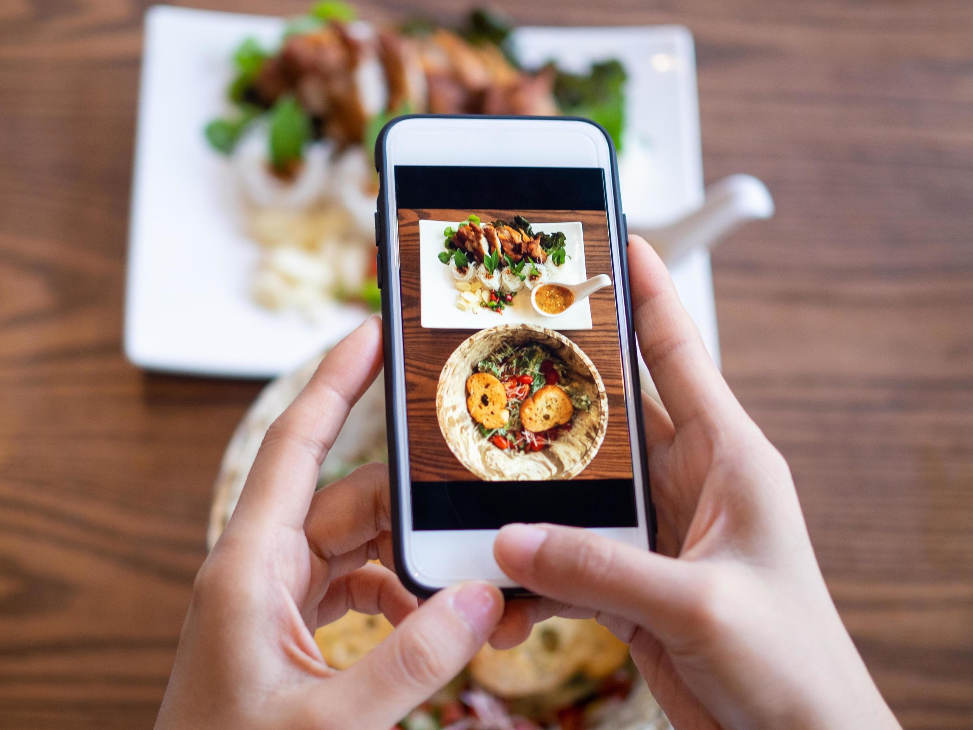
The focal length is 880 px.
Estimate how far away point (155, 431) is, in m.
0.442
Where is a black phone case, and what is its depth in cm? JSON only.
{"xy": [398, 361], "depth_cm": 26.3}
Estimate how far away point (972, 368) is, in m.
0.479
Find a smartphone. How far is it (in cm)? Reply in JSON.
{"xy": [505, 341], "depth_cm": 27.0}
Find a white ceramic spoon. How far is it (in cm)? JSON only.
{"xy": [712, 218], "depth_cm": 39.9}
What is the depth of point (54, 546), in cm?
42.4
